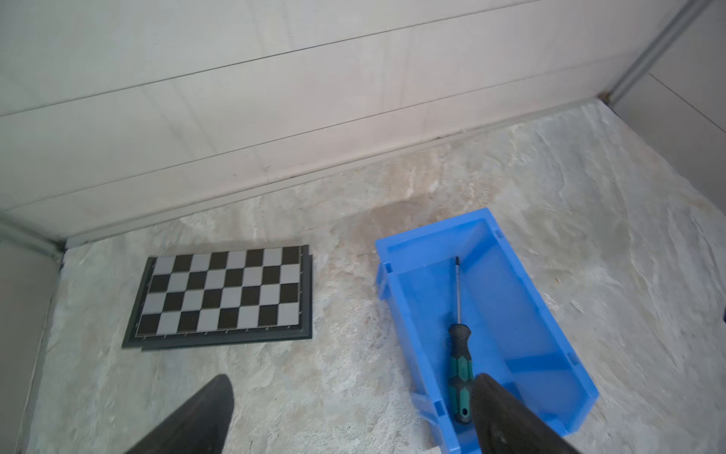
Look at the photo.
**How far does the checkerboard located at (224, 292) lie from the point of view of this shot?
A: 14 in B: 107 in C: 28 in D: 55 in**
A

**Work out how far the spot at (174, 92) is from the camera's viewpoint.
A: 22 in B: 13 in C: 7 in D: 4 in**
B

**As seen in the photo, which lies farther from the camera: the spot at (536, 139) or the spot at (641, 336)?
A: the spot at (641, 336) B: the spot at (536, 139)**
B

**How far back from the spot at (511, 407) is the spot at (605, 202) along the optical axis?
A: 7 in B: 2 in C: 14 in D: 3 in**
C

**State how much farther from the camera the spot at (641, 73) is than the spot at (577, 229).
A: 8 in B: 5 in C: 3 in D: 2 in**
B

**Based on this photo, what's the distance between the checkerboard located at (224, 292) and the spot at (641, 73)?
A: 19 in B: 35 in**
B

